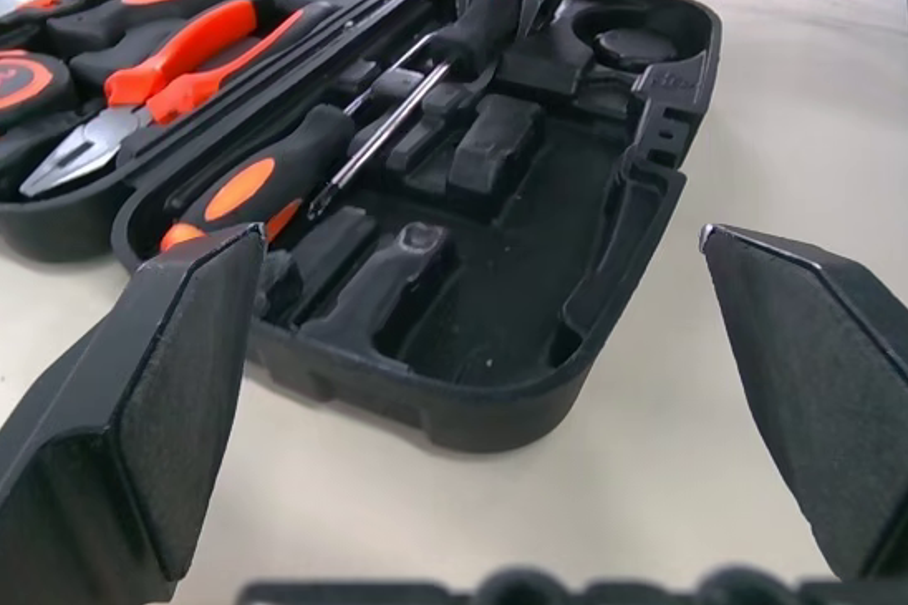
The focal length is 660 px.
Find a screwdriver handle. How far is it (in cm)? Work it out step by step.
Position in the image: (265, 189)
Edge pixels: (241, 165), (288, 221)
Size in pixels = sqrt((288 - 241)^2 + (221 - 165)^2) = 73 px
Real size: about 2.3 cm
Depth = focal length * real size / size in pixels = 660 * 2.3 / 73 = 20.8 cm
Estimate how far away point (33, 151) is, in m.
0.22
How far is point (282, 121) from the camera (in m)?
0.23
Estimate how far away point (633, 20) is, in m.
0.30
